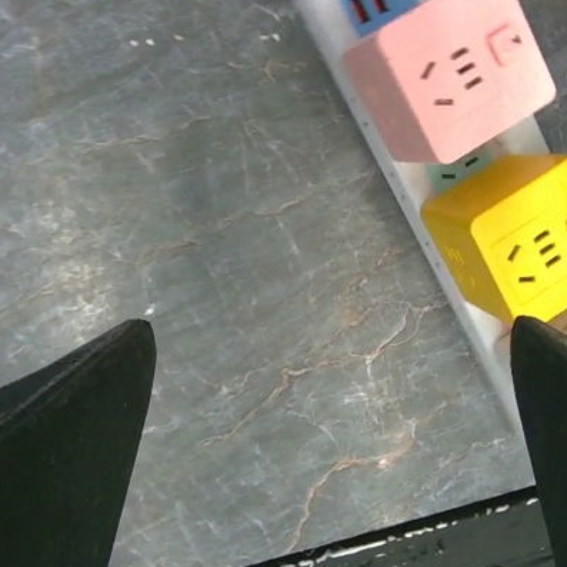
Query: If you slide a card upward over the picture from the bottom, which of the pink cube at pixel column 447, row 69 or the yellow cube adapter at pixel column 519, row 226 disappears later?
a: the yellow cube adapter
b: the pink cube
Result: b
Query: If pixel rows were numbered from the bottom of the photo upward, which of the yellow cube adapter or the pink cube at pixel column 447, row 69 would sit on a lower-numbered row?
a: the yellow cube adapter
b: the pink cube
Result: a
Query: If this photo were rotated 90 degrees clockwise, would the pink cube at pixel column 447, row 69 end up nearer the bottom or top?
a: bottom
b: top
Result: a
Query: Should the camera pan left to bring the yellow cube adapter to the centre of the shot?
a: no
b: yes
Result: a
